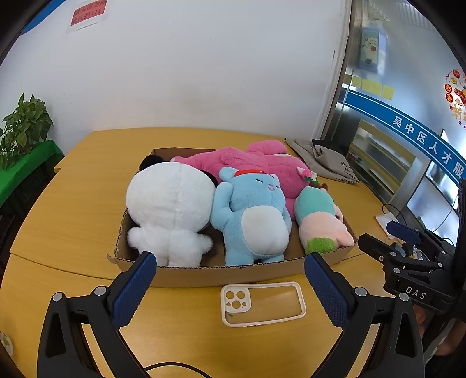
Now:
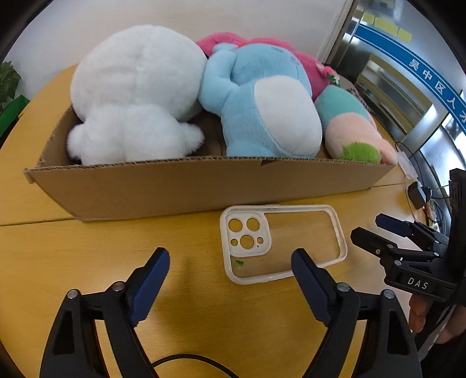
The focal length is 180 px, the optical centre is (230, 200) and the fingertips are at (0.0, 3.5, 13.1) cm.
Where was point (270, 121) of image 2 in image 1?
[249, 240]
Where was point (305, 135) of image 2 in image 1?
[272, 244]
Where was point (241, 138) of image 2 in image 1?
[233, 249]
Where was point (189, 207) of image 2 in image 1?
[202, 285]
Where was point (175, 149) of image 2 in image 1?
[197, 254]
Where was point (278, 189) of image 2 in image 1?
[257, 276]
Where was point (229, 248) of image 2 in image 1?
[225, 307]
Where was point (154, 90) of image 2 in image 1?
[185, 223]
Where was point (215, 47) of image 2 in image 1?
[221, 172]
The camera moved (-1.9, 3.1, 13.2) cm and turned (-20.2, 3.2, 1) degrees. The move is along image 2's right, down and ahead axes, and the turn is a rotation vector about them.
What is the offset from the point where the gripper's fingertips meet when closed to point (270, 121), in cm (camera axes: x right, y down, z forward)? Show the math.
Match in image 1: (249, 240)
Lens distortion: too large to triangulate
Depth ≈ 13.7 cm
Right of the camera ≈ 3.4 cm
Down from the camera ≈ -6.6 cm
Offset = (right, down, depth) - fingertips = (3.4, -6.6, 13.7) - (0.0, 3.5, 13.1) = (3.4, -10.1, 0.6) cm
Would closing now pinch that exact spot? no
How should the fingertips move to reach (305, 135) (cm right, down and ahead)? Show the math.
Match in image 1: (272, 244)
Lens distortion: too large to triangulate
Depth ≈ 14.9 cm
Right of the camera ≈ 7.0 cm
Down from the camera ≈ -6.1 cm
Offset = (right, down, depth) - fingertips = (7.0, -6.1, 14.9) - (0.0, 3.5, 13.1) = (7.0, -9.6, 1.8) cm
Would closing now pinch that exact spot? no
